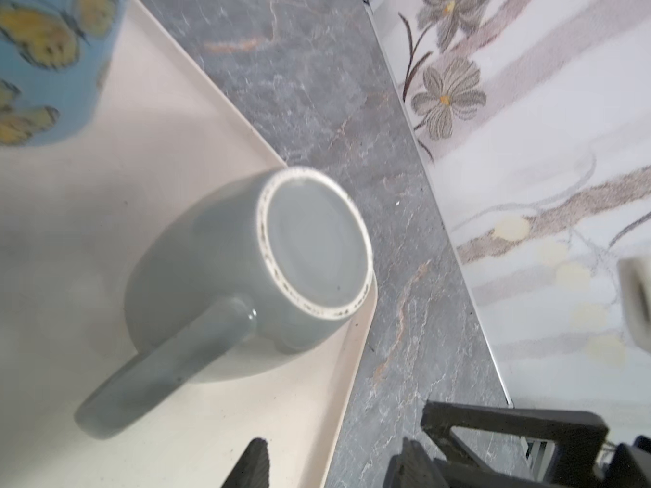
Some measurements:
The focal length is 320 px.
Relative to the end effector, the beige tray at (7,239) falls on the left.
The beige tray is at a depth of 13 cm.
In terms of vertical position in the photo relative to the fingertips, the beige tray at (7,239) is further up.
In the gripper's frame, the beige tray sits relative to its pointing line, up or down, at 4 cm up.
